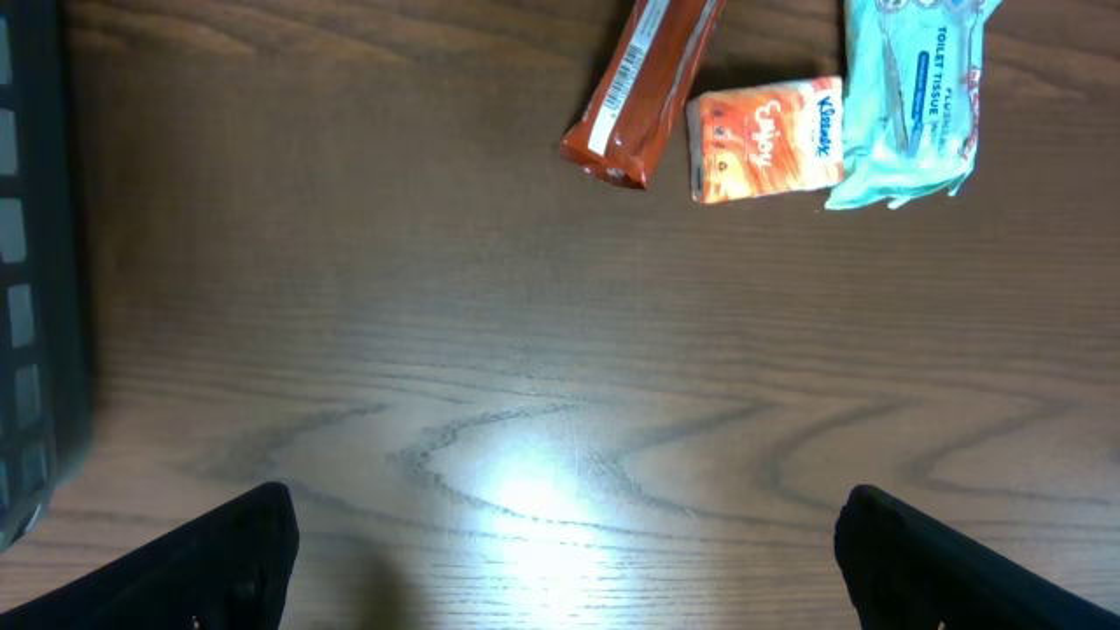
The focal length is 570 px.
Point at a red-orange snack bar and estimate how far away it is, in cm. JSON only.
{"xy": [616, 139], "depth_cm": 28.3}
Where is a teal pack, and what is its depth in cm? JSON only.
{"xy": [916, 37], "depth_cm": 26.4}
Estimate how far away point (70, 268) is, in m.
0.283
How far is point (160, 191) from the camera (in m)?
0.290
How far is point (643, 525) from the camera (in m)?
0.340
